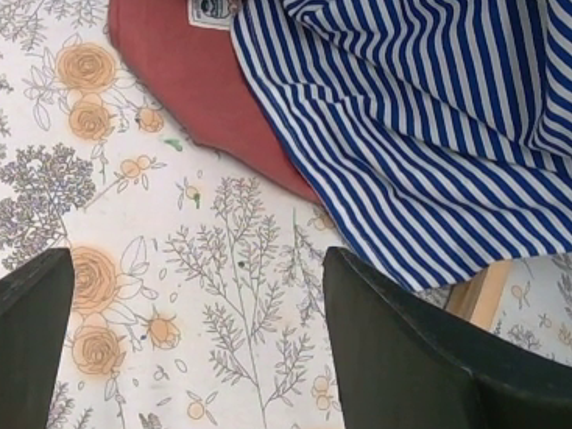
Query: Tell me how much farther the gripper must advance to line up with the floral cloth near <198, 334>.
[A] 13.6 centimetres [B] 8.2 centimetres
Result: [B] 8.2 centimetres
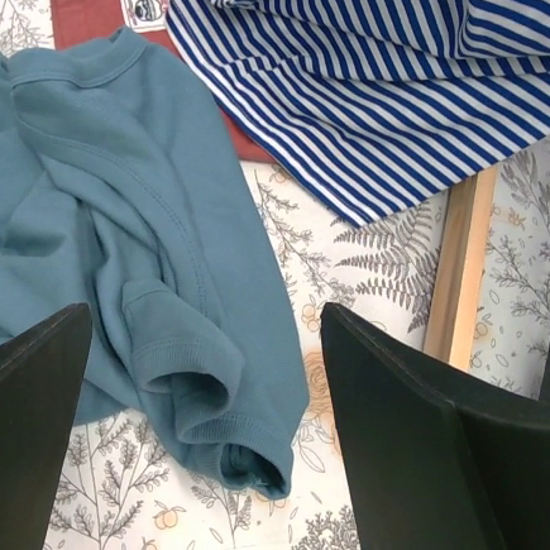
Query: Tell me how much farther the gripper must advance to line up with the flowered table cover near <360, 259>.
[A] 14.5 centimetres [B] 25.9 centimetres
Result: [A] 14.5 centimetres
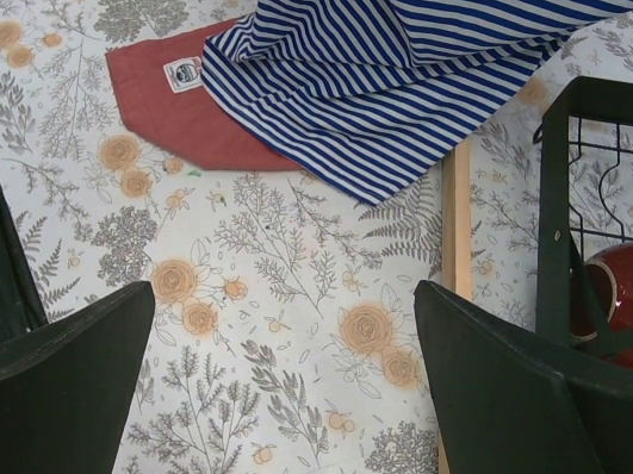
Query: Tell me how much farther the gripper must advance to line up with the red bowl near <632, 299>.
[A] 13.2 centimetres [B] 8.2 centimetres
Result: [B] 8.2 centimetres
